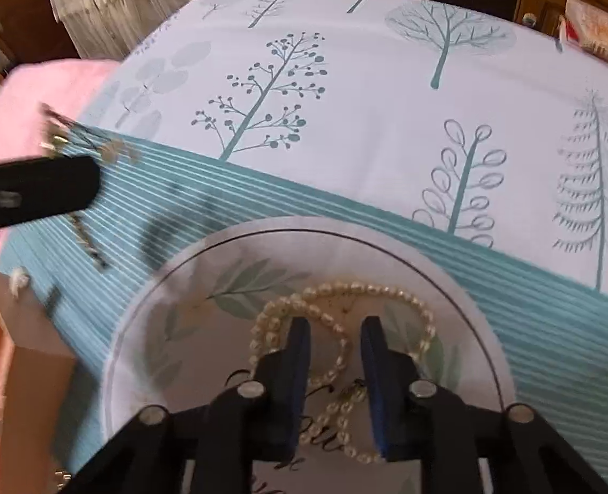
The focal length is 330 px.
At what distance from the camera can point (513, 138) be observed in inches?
5.58

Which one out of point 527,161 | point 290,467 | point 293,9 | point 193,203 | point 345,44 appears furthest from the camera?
point 293,9

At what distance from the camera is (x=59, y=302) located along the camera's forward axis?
17.6cm

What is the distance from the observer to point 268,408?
75mm

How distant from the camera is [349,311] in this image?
0.13 m

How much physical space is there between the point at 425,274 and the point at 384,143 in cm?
7.1

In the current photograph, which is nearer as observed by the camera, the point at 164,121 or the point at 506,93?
the point at 506,93

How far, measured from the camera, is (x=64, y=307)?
0.569ft

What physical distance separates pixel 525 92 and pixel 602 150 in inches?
2.38

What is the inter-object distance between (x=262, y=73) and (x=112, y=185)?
5.10 inches

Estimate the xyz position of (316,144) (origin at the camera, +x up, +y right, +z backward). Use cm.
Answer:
(5.4, 0.6, -16.7)

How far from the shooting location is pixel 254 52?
0.21 meters

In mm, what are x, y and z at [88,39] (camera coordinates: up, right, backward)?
(1189, -1307, -1329)

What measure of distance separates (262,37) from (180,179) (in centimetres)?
13.6

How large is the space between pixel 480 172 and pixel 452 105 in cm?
4.7

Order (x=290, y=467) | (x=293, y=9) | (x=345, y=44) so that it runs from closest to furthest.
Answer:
(x=290, y=467) < (x=345, y=44) < (x=293, y=9)

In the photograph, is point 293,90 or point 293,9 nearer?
point 293,90

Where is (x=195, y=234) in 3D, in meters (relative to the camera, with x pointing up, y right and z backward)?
(0.006, -0.056, -0.165)

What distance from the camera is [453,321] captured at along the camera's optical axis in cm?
12.1

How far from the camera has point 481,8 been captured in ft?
1.86

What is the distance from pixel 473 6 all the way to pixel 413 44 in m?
0.70

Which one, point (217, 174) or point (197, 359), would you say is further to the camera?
point (217, 174)

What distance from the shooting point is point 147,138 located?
20.6 centimetres
